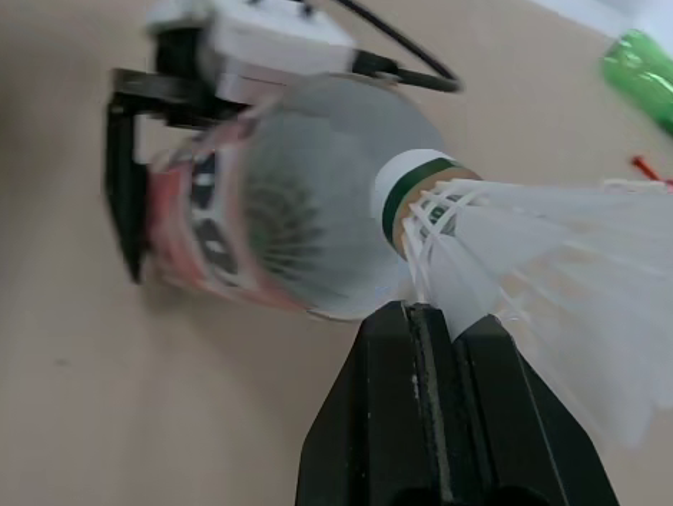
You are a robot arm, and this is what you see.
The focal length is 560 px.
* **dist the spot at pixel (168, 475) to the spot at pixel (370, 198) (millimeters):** 142
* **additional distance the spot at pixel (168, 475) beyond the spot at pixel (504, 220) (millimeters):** 118
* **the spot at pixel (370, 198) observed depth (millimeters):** 135
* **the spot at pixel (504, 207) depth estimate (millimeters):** 97
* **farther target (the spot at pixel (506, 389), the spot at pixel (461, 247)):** spot at pixel (461, 247)
